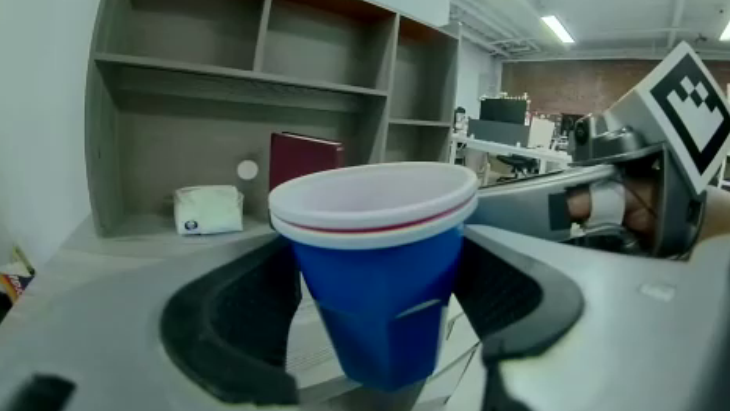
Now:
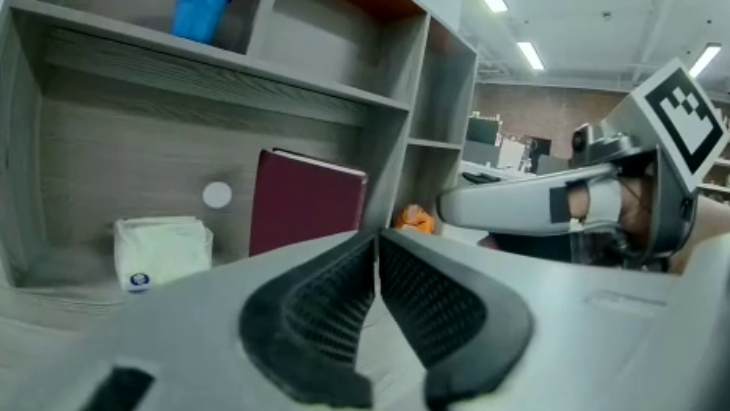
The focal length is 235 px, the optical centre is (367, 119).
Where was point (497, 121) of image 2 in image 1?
[525, 100]
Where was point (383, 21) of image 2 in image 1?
[367, 23]
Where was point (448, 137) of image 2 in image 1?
[440, 116]
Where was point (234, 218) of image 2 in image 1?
[260, 187]
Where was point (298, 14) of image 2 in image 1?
[292, 31]
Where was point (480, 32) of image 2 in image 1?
[501, 11]
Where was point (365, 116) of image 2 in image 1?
[358, 104]
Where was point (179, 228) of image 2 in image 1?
[219, 190]
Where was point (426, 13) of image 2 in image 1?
[396, 14]
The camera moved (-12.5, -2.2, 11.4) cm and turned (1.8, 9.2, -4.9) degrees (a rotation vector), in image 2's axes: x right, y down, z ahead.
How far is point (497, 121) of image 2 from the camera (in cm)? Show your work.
Match in image 1: (525, 100)
Lens distortion: too large to triangulate
Depth ≈ 250.6 cm
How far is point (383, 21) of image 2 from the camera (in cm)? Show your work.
Match in image 1: (367, 23)
Lens distortion: small
With the camera's turn undone = (367, 23) rotated by (-1.8, -9.2, 4.9) degrees = (337, 29)
Disparity in x = 337 - 383 = -46 px
Pixels from centre = 337 - 367 = -30 px
Depth = (focal length · move right - pixels from centre · move ahead) / disparity = (235 · (-12.5) - (-30) · 11.4) / (-46) = (-2937.5 - (-342)) / (-46) = -2595.5 / (-46) = 56.4 cm
